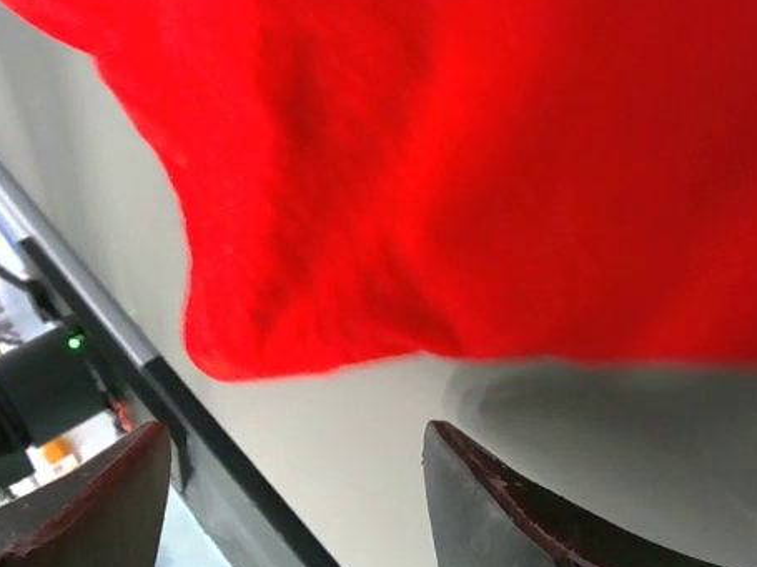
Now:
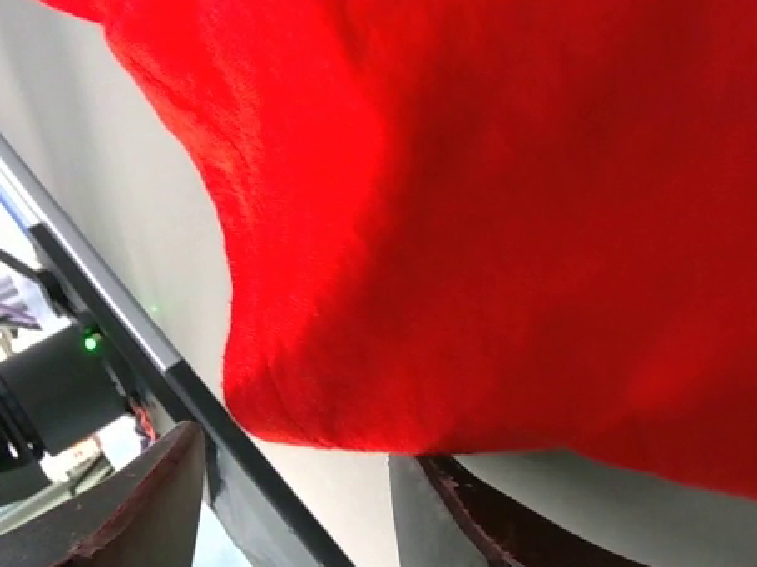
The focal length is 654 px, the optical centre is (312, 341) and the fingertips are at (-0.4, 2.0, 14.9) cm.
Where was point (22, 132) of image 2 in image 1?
[17, 155]
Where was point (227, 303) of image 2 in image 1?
[187, 272]
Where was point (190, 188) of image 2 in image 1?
[163, 196]
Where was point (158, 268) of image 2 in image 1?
[138, 275]
